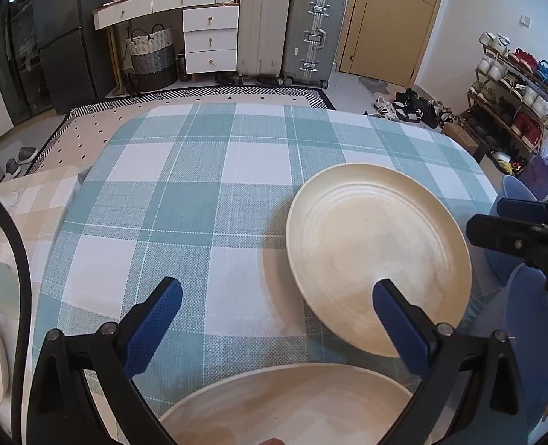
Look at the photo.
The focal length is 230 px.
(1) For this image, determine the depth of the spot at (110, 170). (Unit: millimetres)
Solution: 278 mm
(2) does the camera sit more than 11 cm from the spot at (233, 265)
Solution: Yes
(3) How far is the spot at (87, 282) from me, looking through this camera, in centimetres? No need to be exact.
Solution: 18 cm
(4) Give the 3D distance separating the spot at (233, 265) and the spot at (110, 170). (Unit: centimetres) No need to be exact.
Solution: 25 cm
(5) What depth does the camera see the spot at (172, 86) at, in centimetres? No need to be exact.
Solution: 166 cm
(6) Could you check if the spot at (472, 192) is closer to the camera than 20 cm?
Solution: No
